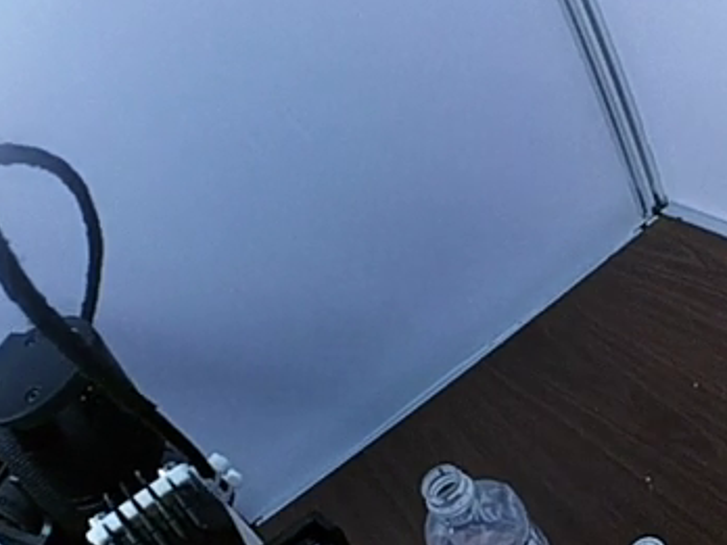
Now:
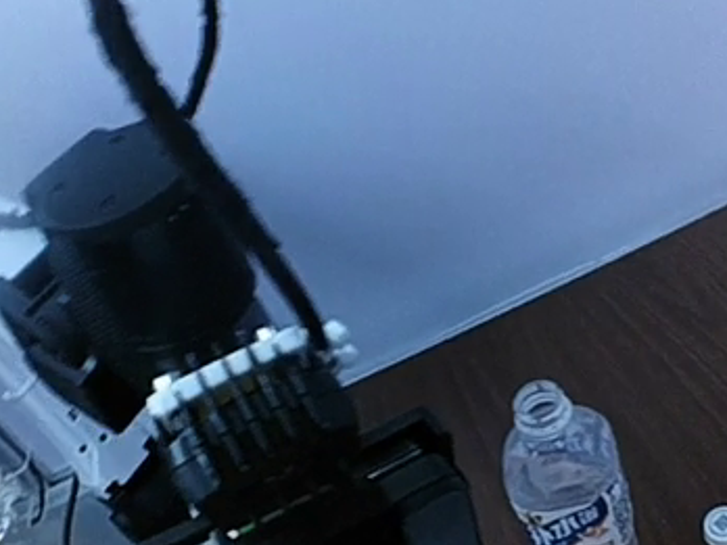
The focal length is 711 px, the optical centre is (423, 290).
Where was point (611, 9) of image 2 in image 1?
[453, 114]
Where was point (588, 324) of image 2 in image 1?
[490, 405]
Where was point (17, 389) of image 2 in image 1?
out of view
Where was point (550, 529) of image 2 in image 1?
out of view
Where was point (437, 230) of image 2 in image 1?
[335, 349]
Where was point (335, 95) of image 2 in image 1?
[218, 244]
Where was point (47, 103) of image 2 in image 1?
out of view
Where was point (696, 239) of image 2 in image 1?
[574, 304]
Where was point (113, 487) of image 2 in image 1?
out of view
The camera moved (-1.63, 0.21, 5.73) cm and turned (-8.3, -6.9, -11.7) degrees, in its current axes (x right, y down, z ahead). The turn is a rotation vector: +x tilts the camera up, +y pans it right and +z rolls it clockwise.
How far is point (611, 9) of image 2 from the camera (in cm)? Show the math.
Match in image 1: (453, 114)
Lens distortion: too large to triangulate
Depth by eye: about 64.5 cm
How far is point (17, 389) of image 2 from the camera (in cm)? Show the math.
Match in image 1: out of view, so can't triangulate
Depth by eye: about 45.1 cm
